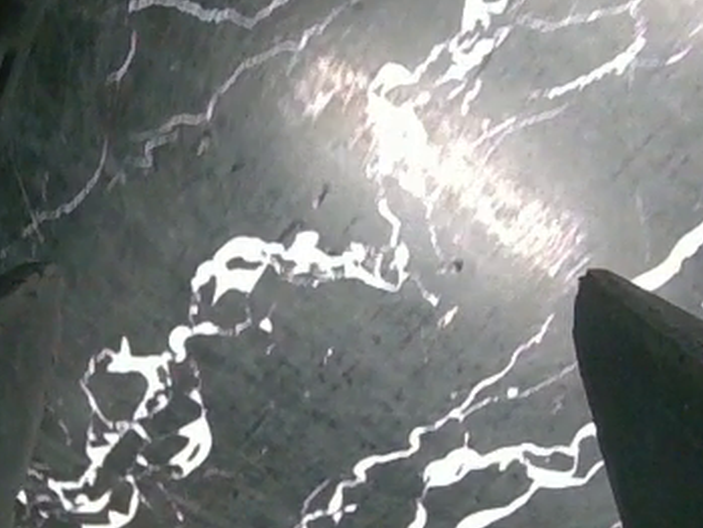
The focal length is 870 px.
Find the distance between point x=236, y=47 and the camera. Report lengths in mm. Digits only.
229
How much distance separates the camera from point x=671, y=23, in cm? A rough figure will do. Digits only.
22
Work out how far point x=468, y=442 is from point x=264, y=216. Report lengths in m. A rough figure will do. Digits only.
0.11
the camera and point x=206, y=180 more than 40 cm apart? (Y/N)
N
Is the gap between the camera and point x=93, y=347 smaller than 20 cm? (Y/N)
N
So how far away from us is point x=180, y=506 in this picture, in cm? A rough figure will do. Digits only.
32
